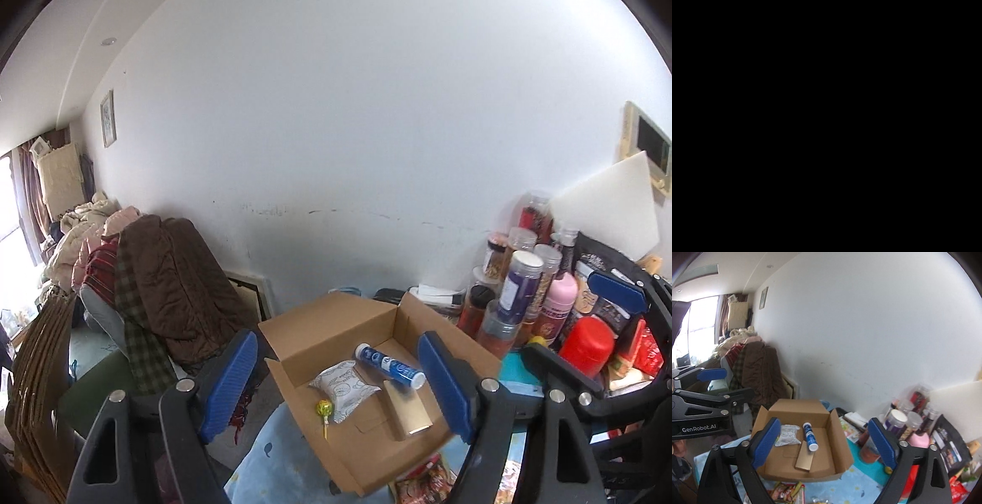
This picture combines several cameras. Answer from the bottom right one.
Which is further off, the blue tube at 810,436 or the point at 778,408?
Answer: My answer is the point at 778,408.
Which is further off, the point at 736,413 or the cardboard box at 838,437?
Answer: My answer is the point at 736,413.
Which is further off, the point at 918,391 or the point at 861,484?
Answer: My answer is the point at 918,391.
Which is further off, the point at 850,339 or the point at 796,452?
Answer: My answer is the point at 850,339.
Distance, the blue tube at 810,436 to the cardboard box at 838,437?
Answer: Around 9.1 cm, point to point.
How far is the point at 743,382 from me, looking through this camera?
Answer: Estimated at 65.5 cm.
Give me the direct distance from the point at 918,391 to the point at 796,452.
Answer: It comes to 48.7 cm.
